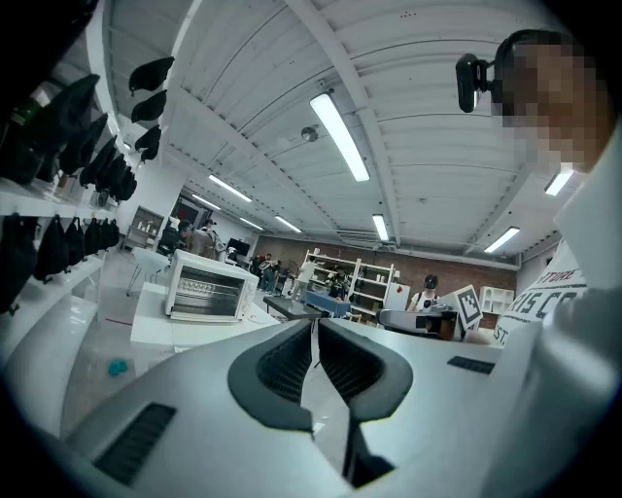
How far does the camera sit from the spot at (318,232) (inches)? 211.2 inches
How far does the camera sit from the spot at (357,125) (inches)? 55.3 inches
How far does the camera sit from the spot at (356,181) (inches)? 95.9 inches
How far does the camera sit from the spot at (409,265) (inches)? 150.3 inches
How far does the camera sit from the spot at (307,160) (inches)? 90.5 inches
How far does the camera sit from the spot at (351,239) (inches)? 185.5 inches
